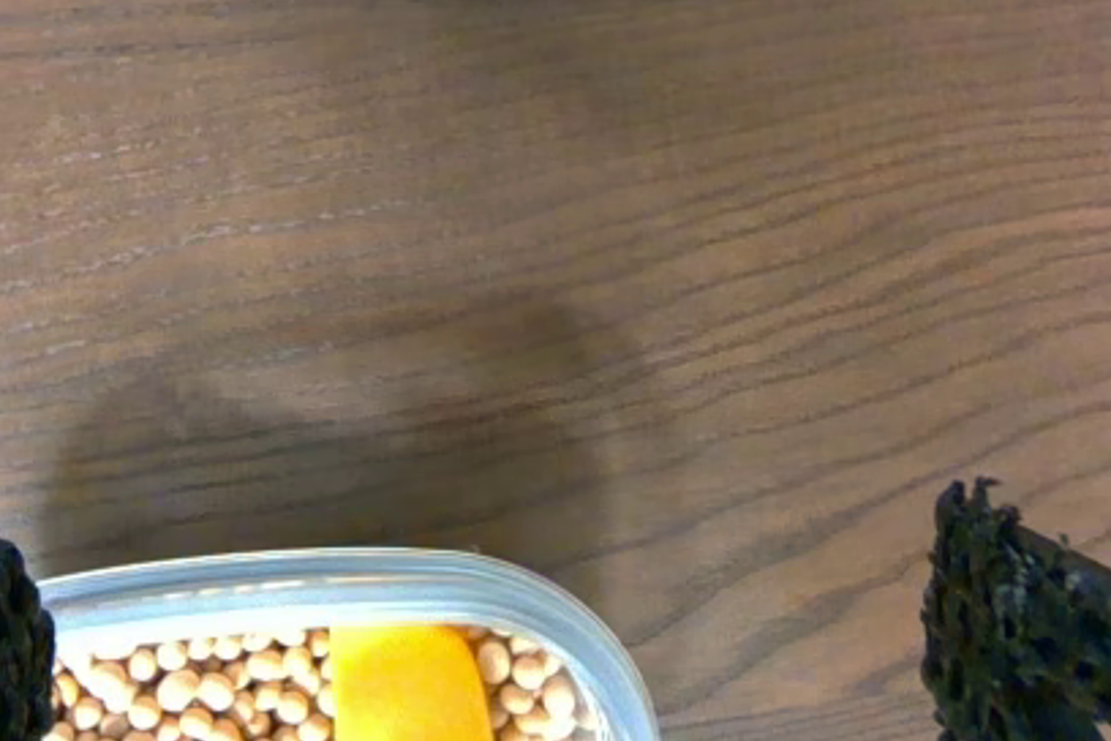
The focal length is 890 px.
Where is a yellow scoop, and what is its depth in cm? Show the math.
Position in the image: (409, 696)
Endpoints: (339, 708), (486, 708)
Apparent size = 486 - 339 = 147 px
Actual size ≈ 2.9 cm
Distance = focal length * actual size / apparent size = 890 * 2.9 / 147 = 17.6 cm
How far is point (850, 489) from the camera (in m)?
0.242
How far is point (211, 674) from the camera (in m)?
0.175
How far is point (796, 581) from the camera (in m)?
0.240
